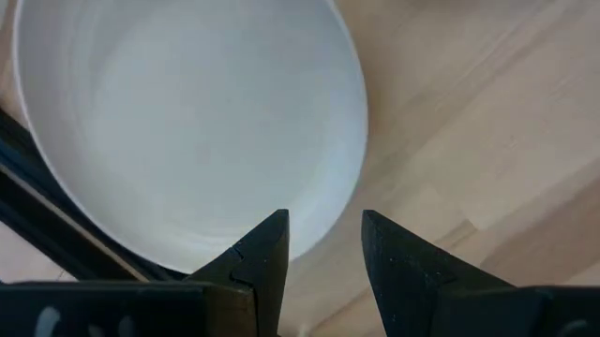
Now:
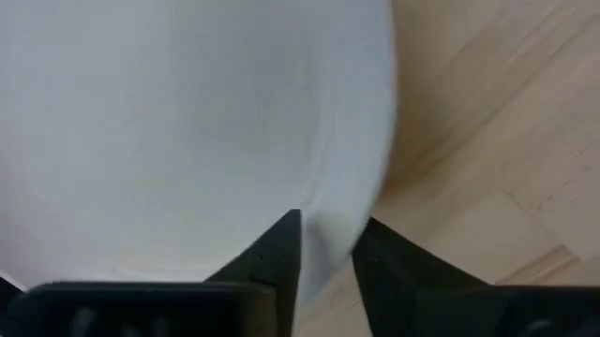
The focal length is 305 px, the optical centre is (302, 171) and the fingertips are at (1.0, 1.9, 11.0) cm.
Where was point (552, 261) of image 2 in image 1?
[462, 231]
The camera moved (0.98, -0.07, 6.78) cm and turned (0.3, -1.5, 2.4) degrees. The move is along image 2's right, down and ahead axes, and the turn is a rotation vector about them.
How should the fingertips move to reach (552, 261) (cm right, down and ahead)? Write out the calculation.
Same point in image 1: (462, 231)
Lens distortion: small
With the camera's turn undone = (462, 231) rotated by (-0.3, 1.5, -2.4) degrees = (475, 227)
Disparity in x = 475 - 552 = -77 px
Pixels from centre = 475 - 302 = 173 px
Depth = (focal length * move right - pixels from centre * move ahead) / disparity = (305 * 0.98 - 173 * 6.78) / (-77) = (298.9 - 1172.94) / (-77) = -874.04 / (-77) = 11.4 cm
Right of the camera ~ 9.5 cm
Down from the camera ~ 3.4 cm
From the fingertips = (right, down, depth) - fingertips = (9.5, 3.4, 11.4) - (1.0, 1.9, 11.0) = (8.5, 1.5, 0.4) cm
If I closed now, would that point be between the fingertips? no
